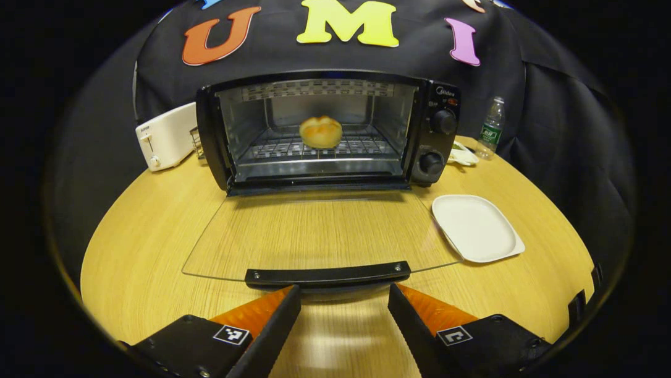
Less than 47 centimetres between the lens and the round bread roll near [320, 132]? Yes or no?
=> yes
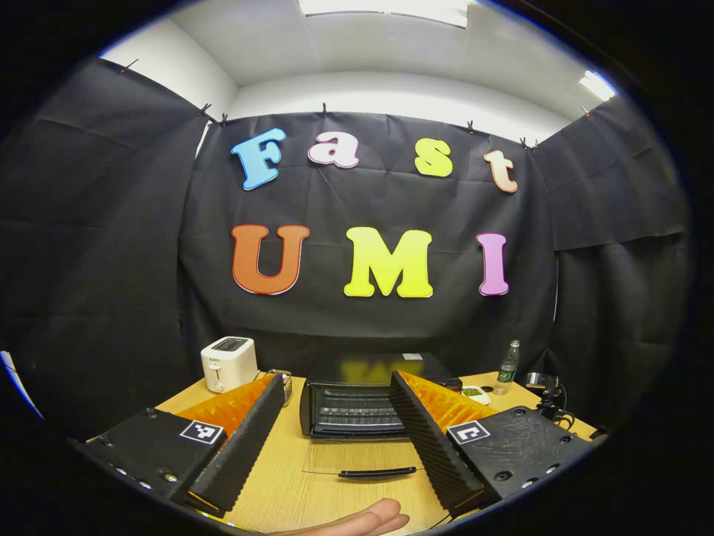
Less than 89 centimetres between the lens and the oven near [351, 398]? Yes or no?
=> yes
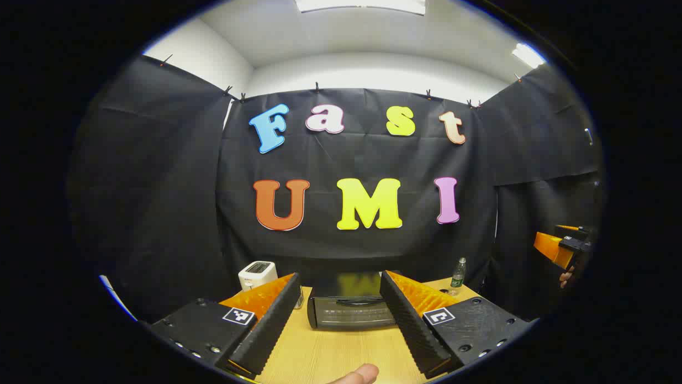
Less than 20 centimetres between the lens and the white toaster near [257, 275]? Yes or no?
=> no
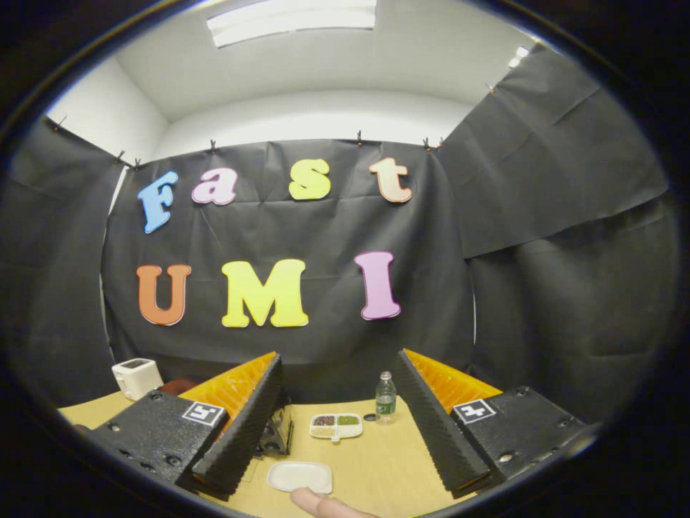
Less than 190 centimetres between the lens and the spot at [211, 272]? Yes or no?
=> yes
